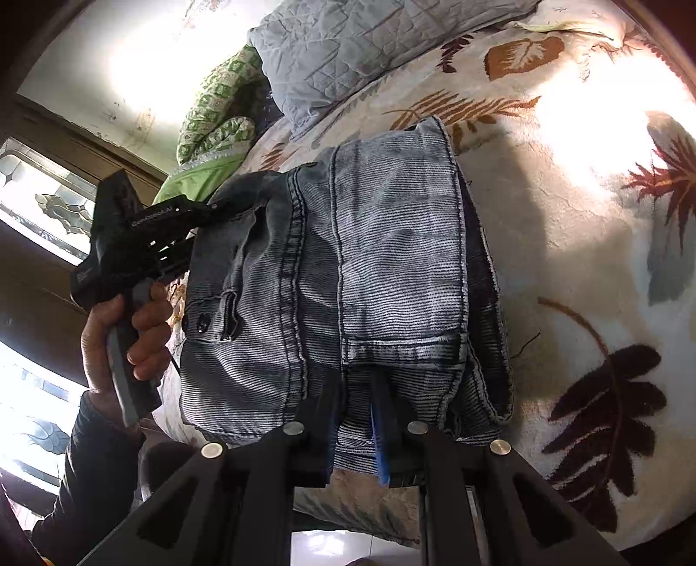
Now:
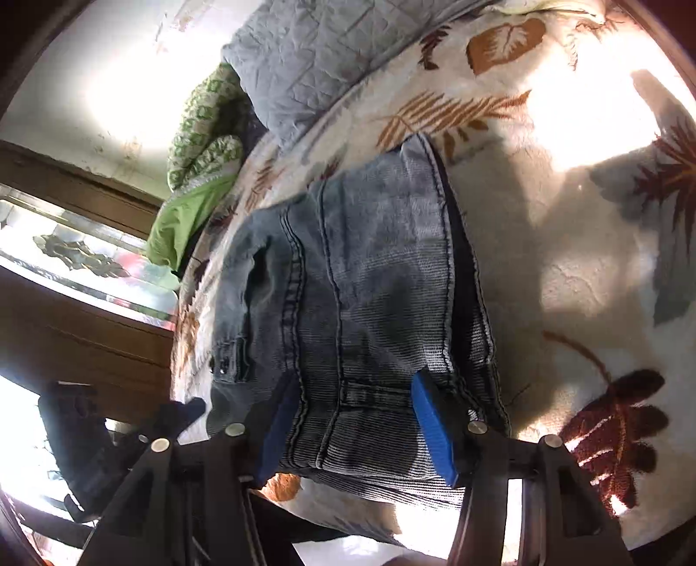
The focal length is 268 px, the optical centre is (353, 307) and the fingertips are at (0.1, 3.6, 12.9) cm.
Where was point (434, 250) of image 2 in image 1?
[445, 204]
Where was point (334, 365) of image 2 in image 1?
[334, 320]
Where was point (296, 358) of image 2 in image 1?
[294, 311]
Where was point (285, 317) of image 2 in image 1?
[284, 268]
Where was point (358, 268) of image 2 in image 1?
[367, 219]
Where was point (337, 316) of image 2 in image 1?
[339, 270]
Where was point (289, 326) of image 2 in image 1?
[287, 278]
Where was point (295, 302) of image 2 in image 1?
[296, 255]
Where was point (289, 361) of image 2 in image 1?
[284, 315]
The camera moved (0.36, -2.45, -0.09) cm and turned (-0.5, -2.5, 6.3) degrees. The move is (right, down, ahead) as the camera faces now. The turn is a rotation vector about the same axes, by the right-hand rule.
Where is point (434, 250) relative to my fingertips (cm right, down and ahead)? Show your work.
In image 1: (445, 204)
Lens distortion: too large to triangulate
Estimated depth ≈ 11.8 cm
Right of the camera ≈ 3.8 cm
Down from the camera ≈ -2.6 cm
Offset = (right, down, depth) − fingertips = (3.8, -2.6, 11.8) − (0.1, 3.6, 12.9) = (3.7, -6.2, -1.1) cm
Between the fingers? no
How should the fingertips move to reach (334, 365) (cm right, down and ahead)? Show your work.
In image 1: (334, 320)
Lens distortion: small
Without the rotation = (334, 320) rotated by (0.5, 2.5, -6.3) degrees = (347, 319)
Parallax in y = 319 − 365 = -46 px
Pixels from centre = 319 − 307 = 12 px
Depth = (focal length × move down − pixels from centre × move ahead) ÷ parallax = (268 × (-2.45) − 12 × (-0.09)) ÷ (-46) = (-656.6 − (-1.08)) ÷ (-46) = -655.52 ÷ (-46) = 14.3 cm
Right of the camera = (x − centre x) × depth ÷ focal length = (334 − 353) × 14.3 ÷ 268 = -1.0 cm
Down from the camera = (y − centre y) × depth ÷ focal length = (365 − 307) × 14.3 ÷ 268 = 3.1 cm
Offset = (right, down, depth) − fingertips = (-1.0, 3.1, 14.3) − (0.1, 3.6, 12.9) = (-1.1, -0.5, 1.4) cm
Between the fingers? maybe
